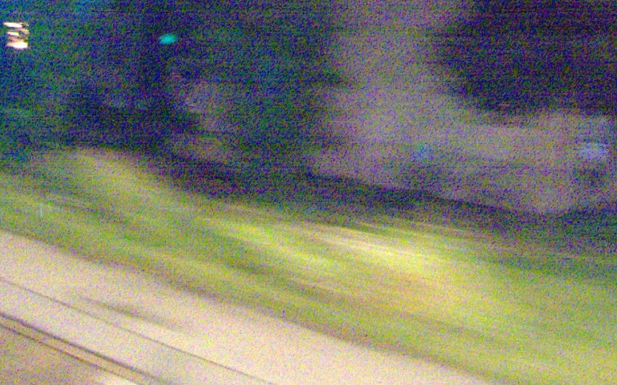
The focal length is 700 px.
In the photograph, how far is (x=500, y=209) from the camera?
1598 cm

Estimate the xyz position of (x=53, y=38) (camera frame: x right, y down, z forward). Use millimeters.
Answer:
(-3521, -2061, 9625)

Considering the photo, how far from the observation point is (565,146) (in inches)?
604

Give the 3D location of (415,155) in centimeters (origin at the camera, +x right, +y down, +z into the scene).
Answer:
(260, -88, 1704)

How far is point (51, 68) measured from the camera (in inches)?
387

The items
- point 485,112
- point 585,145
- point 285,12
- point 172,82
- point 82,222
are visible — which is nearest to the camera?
point 82,222

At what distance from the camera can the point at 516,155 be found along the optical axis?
1589 centimetres

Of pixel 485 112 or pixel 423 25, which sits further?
pixel 423 25

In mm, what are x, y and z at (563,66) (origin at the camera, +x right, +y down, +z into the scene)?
(2784, -1329, 7597)

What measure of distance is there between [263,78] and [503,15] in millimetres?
3525

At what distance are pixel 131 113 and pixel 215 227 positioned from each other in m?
28.1

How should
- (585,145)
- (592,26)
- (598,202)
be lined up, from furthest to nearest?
(598,202) → (585,145) → (592,26)

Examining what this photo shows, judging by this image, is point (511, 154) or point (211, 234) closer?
point (211, 234)

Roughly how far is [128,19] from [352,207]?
28265 mm

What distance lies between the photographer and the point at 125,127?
83.7 feet

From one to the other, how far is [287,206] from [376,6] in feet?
28.3

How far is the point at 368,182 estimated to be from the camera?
694 inches

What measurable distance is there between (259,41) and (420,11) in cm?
773

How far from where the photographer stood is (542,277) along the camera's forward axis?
7004 millimetres

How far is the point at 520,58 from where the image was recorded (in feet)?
24.4

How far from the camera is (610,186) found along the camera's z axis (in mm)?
21545

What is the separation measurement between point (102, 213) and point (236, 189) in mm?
5835
